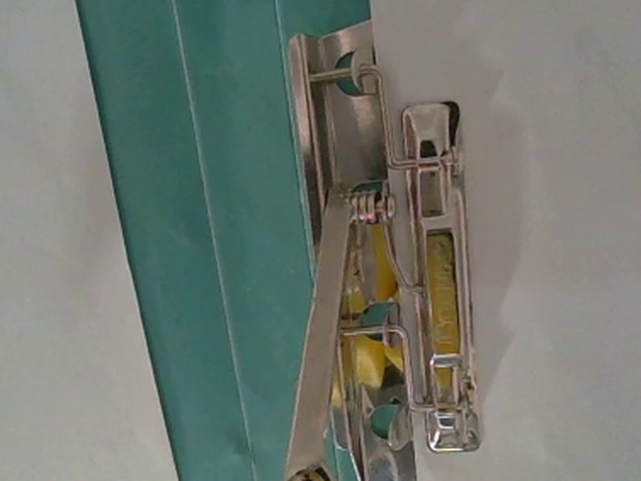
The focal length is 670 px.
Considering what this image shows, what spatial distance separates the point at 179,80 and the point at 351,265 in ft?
0.160

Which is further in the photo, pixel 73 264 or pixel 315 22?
pixel 73 264

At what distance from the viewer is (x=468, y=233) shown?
0.428 feet

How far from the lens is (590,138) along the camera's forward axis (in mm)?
125

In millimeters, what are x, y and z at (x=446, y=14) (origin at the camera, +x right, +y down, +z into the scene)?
(23, -40, 124)

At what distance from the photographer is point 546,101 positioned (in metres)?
0.124

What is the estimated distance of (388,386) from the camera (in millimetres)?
132

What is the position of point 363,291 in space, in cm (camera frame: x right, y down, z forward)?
(0.8, 1.0, 12.9)

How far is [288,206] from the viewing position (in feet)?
0.429

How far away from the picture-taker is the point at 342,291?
11.5 cm

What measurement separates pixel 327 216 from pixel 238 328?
0.033 meters

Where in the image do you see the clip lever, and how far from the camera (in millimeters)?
[325, 354], 105 millimeters

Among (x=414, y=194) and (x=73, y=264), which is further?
(x=73, y=264)

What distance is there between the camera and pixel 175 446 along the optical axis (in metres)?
0.149

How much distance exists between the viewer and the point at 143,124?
0.439 ft

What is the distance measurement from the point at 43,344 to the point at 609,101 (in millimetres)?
128
